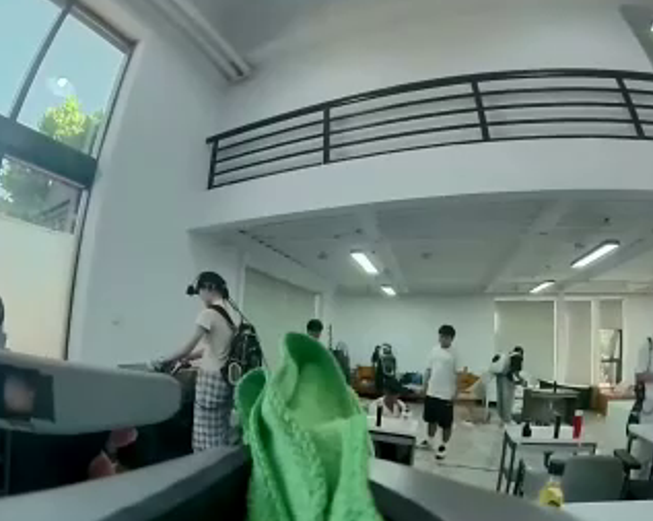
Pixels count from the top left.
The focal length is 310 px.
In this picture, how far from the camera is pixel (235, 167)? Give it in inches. ~139.0 inches.
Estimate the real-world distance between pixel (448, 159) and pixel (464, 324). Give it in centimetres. ~445.8 centimetres.
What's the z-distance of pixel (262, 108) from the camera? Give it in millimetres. ~3681 millimetres.
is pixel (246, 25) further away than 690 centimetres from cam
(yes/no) No.
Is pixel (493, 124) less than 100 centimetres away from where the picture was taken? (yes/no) No.
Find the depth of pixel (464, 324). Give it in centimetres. ~607.7 centimetres.
